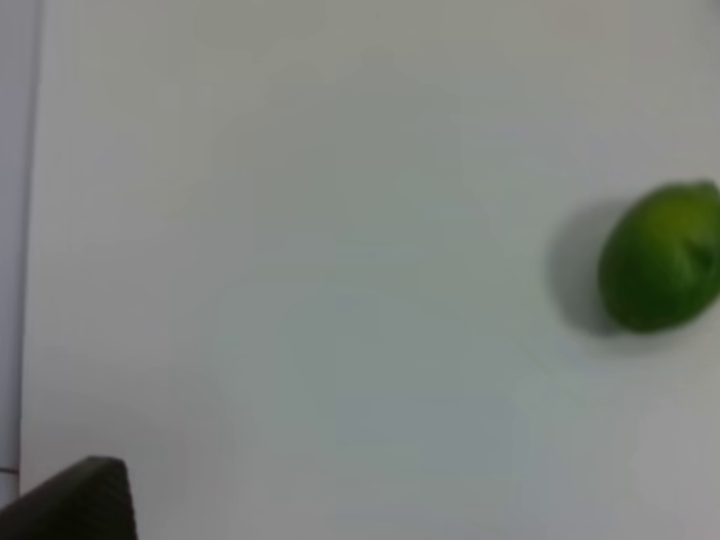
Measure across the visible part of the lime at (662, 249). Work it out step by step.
Actual size ≈ 6.3 cm
Edges: (628, 211), (710, 303)
Size in pixels = √((710 − 628)² + (303 − 211)²) = 123 px
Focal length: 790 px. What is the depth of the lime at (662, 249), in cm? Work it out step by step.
Depth = focal length × actual size / size in pixels = 790 × 6.3 / 123 = 40.5 cm
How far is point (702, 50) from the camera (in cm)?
48.7
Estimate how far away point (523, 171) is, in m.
0.479
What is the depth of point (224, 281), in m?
0.481
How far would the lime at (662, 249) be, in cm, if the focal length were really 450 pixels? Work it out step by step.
Depth = focal length × actual size / size in pixels = 450 × 6.3 / 123 = 23.0 cm
